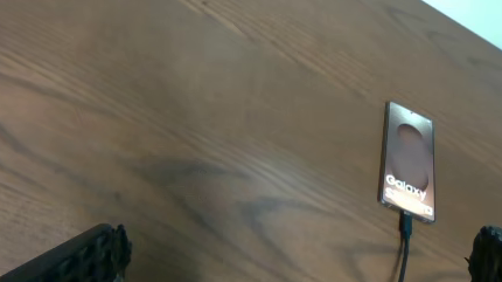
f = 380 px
Q: How far sideways must you move the gripper to be aligned with the phone?
1) 0.140 meters to the left
2) 0.140 meters to the right
A: 2
Q: How far should the end effector advance along its axis to be level with the phone?
1) 0.144 meters
2) 0.350 meters
3) 0.225 meters
4) 0.545 meters
A: 2
